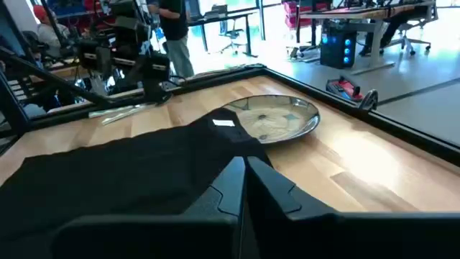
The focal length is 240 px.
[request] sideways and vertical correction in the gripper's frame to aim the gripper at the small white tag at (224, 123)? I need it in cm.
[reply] 1.8 to the left, then 10.0 down
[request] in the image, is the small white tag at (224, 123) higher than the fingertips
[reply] yes
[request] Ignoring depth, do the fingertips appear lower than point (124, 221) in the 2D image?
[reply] no
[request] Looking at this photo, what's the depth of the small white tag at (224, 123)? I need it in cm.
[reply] 47.6
